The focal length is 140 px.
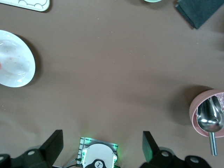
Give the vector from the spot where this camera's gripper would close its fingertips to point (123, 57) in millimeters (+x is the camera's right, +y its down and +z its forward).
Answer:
(53, -165, 365)

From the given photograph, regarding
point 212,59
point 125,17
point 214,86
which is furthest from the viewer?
point 214,86

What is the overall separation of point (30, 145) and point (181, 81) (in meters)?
0.83

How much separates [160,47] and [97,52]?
23.7cm

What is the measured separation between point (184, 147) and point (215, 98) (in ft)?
1.02

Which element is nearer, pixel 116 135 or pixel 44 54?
pixel 44 54

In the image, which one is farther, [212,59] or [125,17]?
[212,59]

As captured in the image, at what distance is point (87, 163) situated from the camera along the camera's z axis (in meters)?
0.62

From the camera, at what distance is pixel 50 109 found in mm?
637

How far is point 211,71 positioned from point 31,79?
72.1cm

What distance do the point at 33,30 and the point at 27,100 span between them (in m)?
0.32

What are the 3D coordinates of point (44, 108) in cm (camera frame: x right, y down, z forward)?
(-32.4, 11.4, 63.8)

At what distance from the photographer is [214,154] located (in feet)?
1.69

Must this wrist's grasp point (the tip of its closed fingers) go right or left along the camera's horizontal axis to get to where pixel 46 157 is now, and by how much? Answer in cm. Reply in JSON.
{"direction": "left", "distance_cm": 4.5}

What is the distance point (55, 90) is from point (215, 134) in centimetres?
68.7

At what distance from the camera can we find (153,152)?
4.45 inches

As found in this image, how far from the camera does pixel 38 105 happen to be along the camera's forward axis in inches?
24.97

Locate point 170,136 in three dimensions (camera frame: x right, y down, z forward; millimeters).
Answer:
(279, 252, 653)

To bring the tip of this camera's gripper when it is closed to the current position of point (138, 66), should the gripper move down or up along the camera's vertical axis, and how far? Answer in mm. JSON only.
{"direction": "up", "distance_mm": 129}

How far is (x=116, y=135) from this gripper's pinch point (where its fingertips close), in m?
0.54

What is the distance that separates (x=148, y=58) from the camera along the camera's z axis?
0.53 m

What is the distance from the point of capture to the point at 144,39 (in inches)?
19.67

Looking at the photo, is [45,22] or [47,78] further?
[47,78]

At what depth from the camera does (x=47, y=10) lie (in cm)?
48.2

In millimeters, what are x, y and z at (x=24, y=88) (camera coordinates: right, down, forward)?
(-400, 17, 606)

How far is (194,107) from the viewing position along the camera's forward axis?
0.50 meters

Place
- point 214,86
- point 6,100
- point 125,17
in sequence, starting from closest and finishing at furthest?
1. point 125,17
2. point 214,86
3. point 6,100
